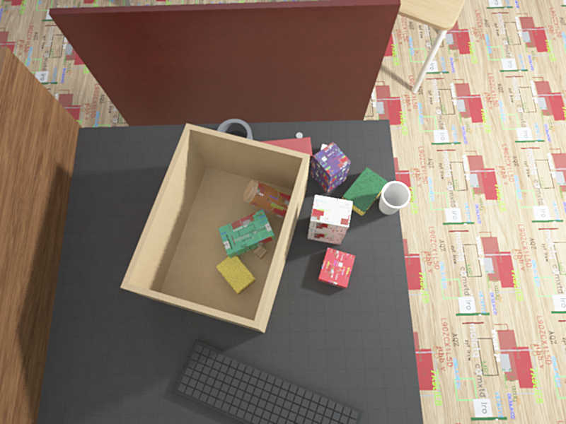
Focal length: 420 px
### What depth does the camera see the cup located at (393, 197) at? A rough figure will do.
~45 inches

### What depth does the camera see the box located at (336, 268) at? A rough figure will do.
~43 inches

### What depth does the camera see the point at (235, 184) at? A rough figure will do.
~47 inches

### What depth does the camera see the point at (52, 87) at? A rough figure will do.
~84 inches

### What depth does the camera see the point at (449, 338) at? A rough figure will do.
~69 inches

